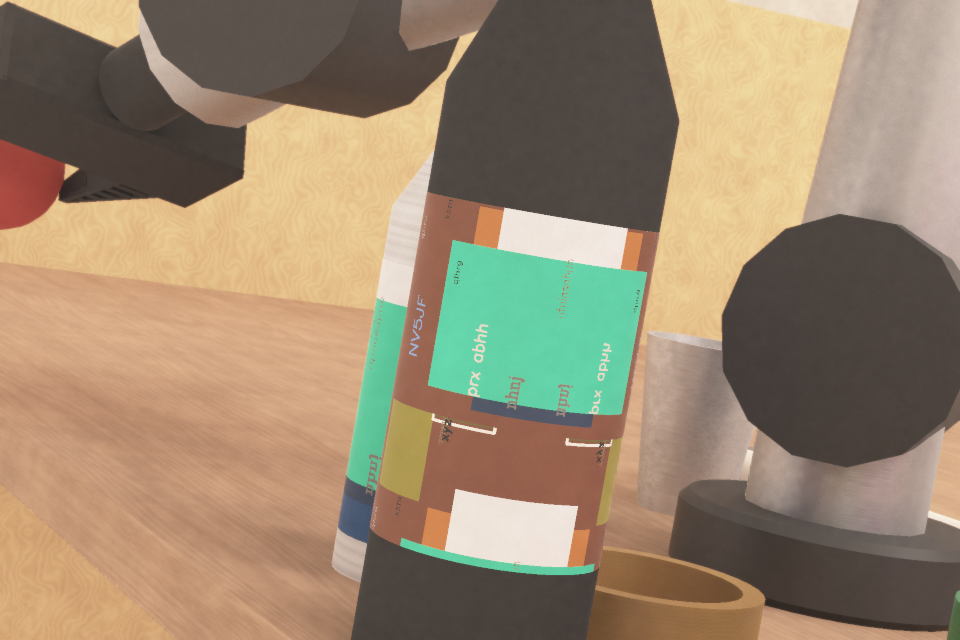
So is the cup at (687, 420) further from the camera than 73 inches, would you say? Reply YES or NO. NO.
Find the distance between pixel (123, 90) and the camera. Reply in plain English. It's 37.0 inches away.
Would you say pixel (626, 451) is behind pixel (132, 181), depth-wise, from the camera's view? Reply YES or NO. YES.
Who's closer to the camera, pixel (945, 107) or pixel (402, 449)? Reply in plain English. It looks like pixel (402, 449) is nearer.
